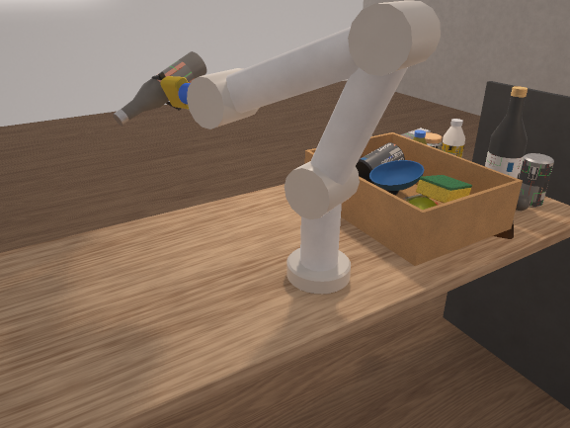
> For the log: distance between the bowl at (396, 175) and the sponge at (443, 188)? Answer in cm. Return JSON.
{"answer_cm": 15.1}
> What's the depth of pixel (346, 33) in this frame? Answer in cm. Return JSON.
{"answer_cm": 64.5}
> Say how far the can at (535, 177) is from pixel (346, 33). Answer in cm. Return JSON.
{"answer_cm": 73.1}
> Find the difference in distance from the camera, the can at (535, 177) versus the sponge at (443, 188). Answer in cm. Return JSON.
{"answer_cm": 16.9}
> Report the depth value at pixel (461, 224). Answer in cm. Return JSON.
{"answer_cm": 96.4}
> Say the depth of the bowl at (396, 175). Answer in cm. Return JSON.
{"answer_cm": 109.5}
